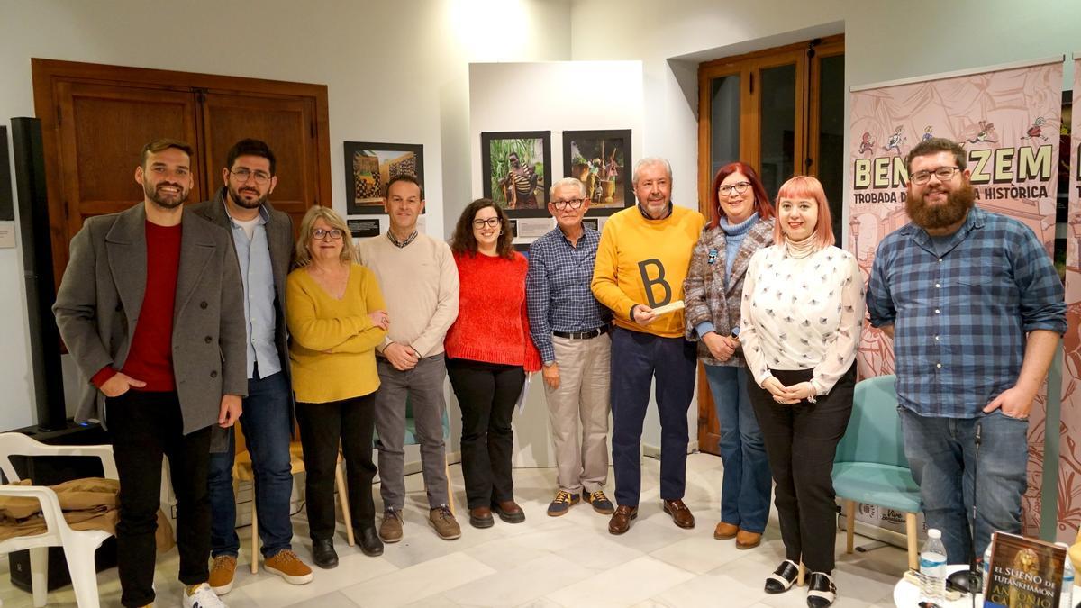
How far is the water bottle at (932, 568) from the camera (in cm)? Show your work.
Endpoints: (933, 528), (933, 607)
Actual size ≈ 20.3 cm
Size in the image = 607 − 528 = 79 px
Focal length ≈ 830 px
Distance from the camera = focal length × actual size ÷ size in the image = 830 × 20.3 ÷ 79 = 213.3 cm
